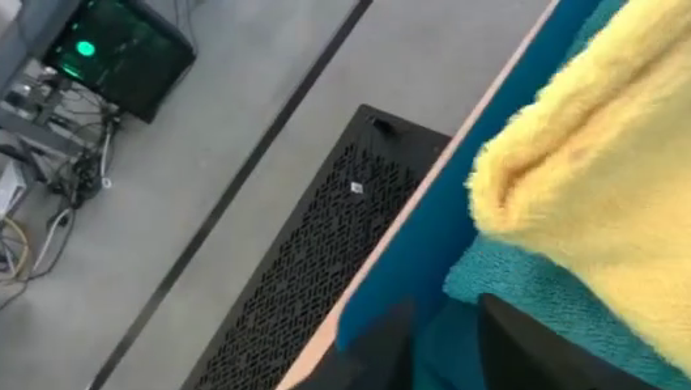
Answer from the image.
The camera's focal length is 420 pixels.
lateral offset of the yellow towel at (644, 177) from the gripper fingers?
It comes to 6.4 cm right.

In the approach direction, what's the distance between the fingertips and the teal towel at (497, 268)?
Approx. 7.0 cm.

Give me the range from the camera to the yellow towel at (644, 177).
That's 13.0 cm.

Operator check: the teal towel at (497, 268) left or right of TCP?
The answer is right.

